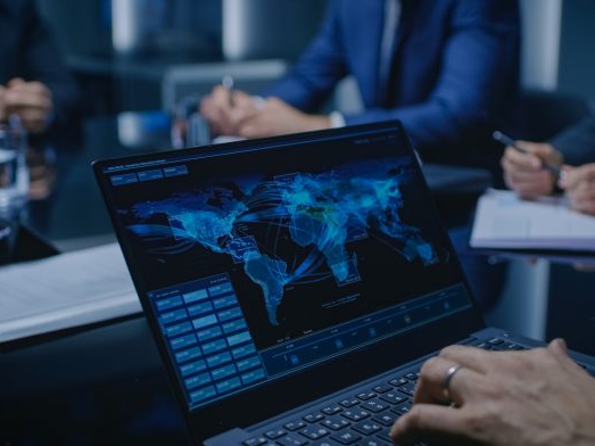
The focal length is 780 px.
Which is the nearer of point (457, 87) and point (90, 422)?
point (90, 422)

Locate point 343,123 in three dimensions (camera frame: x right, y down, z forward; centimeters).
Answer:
(11, -24, 189)

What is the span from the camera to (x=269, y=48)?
472cm

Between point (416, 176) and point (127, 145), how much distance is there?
1.35m

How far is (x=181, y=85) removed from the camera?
14.1ft

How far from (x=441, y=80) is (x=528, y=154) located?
2.10 ft

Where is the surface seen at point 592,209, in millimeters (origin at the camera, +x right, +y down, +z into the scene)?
(501, -22, 1317)

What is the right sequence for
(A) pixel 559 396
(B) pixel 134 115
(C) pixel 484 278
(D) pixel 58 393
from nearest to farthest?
(A) pixel 559 396 < (D) pixel 58 393 < (C) pixel 484 278 < (B) pixel 134 115

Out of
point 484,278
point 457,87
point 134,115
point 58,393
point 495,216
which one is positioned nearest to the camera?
point 58,393

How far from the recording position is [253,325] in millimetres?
656

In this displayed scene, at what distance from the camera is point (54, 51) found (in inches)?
118

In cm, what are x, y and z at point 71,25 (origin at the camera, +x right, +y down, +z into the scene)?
(-145, -127, 498)

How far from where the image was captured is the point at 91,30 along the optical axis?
492cm

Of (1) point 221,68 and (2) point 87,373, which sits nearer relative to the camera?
(2) point 87,373

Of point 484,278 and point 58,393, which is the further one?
point 484,278

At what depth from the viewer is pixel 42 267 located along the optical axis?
39.8 inches

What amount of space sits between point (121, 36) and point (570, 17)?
8.69 ft

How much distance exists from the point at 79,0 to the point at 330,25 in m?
2.87

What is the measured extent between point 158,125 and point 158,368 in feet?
5.68

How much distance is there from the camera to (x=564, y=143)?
5.74 ft

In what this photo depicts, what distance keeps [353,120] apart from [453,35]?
0.44m

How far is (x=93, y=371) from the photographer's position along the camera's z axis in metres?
0.77

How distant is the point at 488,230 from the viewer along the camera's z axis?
1249 millimetres
